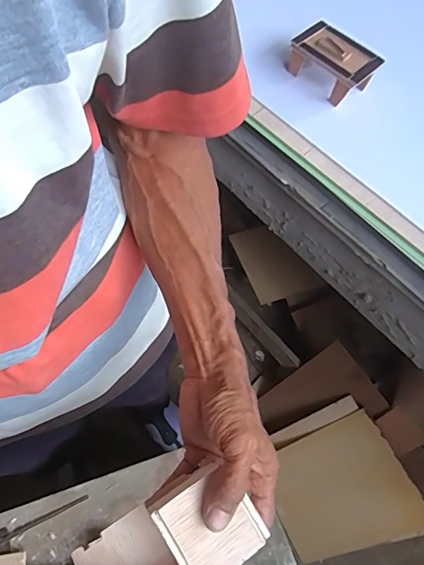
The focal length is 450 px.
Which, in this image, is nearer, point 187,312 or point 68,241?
point 68,241

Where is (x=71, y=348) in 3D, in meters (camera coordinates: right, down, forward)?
(-0.121, 0.057, 0.378)

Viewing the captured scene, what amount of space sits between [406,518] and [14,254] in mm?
966

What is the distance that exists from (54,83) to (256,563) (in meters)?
0.583

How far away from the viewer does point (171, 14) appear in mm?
255

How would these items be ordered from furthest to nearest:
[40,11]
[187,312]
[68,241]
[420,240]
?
[420,240]
[187,312]
[68,241]
[40,11]

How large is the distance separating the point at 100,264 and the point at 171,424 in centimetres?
84.6

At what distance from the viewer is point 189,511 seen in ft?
0.963

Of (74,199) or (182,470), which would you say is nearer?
(74,199)

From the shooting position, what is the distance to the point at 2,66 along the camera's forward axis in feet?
0.608

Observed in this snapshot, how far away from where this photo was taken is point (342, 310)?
49.23 inches

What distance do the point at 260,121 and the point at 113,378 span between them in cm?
41.0

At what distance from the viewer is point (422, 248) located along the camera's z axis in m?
0.571

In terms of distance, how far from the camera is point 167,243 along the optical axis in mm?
365

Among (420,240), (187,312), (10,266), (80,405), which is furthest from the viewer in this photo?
(420,240)

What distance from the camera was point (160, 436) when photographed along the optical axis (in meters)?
1.113

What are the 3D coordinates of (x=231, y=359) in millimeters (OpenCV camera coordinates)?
(14, 59, 343)

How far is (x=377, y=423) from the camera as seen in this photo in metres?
0.954

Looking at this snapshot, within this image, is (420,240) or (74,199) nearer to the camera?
(74,199)

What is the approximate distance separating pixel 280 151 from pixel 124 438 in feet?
2.606

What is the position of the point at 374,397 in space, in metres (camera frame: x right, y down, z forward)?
(0.339, 0.242, 0.956)

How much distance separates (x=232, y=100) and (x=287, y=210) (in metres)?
0.428

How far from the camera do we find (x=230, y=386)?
327 millimetres
